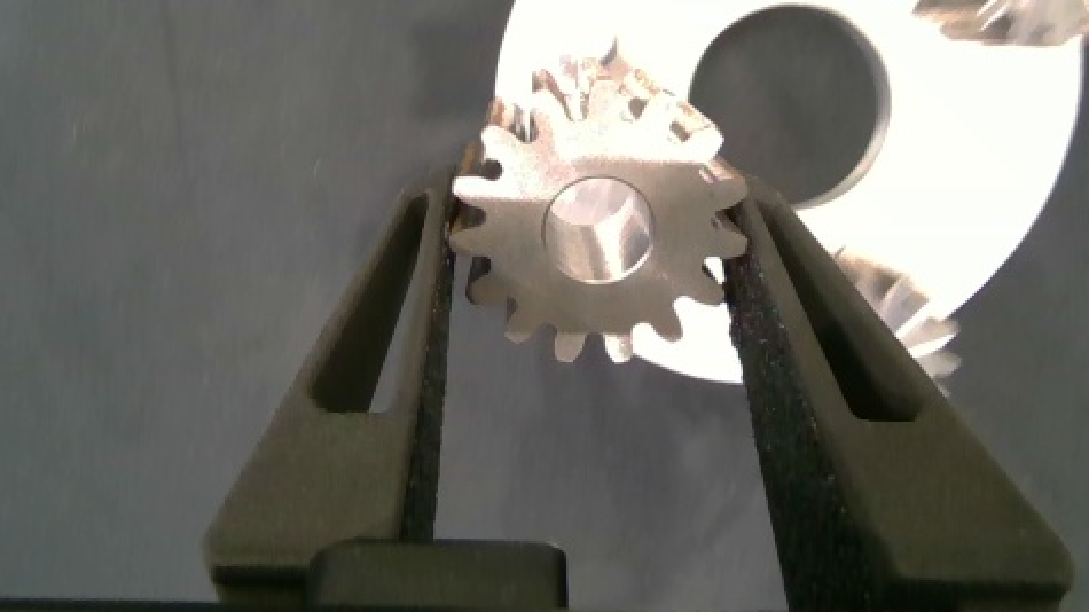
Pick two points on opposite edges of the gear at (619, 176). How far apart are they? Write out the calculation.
Actual size: about 3.7 cm
Edges: (545, 324), (661, 93)
Size in the image = sqrt((661 - 545)^2 + (324 - 93)^2) = 258 px
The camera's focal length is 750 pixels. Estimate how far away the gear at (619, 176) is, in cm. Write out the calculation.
Depth = focal length * actual size / size in the image = 750 * 3.7 / 258 = 10.8 cm
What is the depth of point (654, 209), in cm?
10.5
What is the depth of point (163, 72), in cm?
17.7
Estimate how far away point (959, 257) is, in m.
0.19
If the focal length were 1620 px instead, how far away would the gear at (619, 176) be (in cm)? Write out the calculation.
Depth = focal length * actual size / size in the image = 1620 * 3.7 / 258 = 23.2 cm
